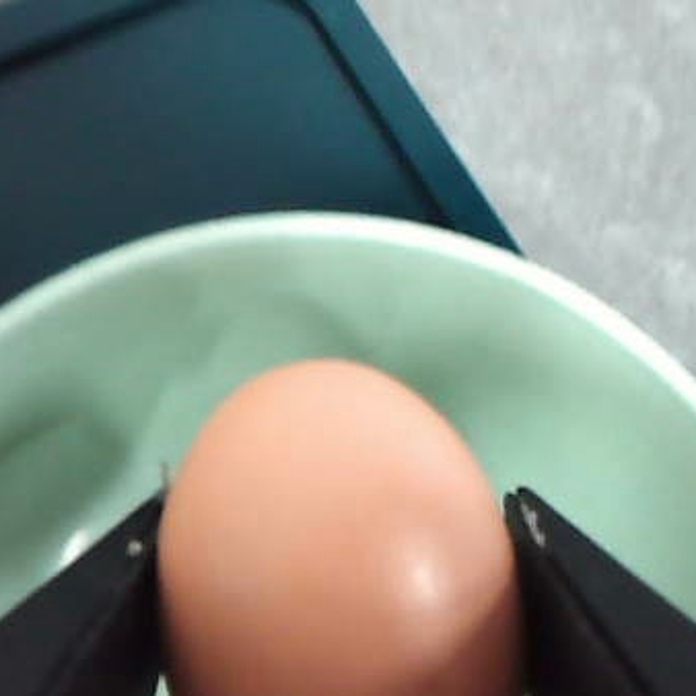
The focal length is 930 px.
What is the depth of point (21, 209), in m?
0.187
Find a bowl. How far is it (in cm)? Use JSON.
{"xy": [50, 419], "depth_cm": 14.8}
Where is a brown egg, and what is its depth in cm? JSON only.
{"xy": [338, 573], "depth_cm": 9.7}
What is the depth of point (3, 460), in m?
0.146
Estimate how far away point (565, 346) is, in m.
0.145
